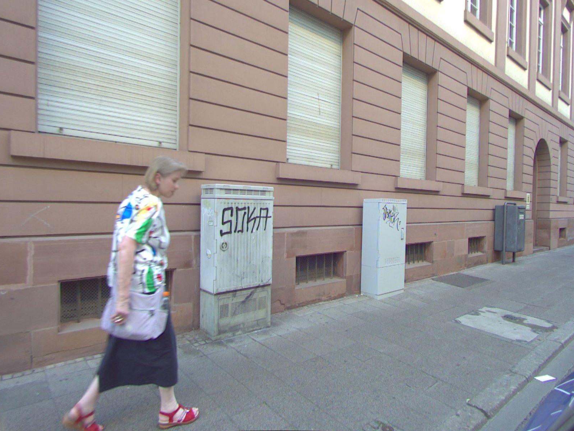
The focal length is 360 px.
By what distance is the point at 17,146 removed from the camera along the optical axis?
2735 millimetres

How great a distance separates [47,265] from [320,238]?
10.6ft

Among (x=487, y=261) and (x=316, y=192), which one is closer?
(x=316, y=192)

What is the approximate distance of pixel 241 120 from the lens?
4166 mm

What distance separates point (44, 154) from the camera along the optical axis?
113 inches

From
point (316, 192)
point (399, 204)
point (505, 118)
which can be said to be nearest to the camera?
point (316, 192)

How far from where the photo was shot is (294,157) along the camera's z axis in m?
5.03

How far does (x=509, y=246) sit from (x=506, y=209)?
90 centimetres

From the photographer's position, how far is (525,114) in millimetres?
10816

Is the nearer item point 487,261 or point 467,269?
point 467,269

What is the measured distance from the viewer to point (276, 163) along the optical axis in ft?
14.8

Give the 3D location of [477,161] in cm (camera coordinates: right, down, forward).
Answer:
(480, -130, 907)

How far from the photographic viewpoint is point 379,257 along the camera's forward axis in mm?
5432

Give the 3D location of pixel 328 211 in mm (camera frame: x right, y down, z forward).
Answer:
(607, -63, 5182)

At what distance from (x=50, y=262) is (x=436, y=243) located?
6.57 metres

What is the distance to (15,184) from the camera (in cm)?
277

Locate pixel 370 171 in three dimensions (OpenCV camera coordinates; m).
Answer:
(1.36, -0.68, 5.83)

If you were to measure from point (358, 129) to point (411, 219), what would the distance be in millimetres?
2136

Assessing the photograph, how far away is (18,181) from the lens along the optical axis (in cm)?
278

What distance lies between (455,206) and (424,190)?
1.39 metres

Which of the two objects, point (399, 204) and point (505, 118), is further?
point (505, 118)

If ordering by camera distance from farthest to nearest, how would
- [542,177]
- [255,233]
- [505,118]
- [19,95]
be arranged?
[542,177]
[505,118]
[255,233]
[19,95]

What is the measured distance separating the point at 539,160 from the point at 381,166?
33.9ft
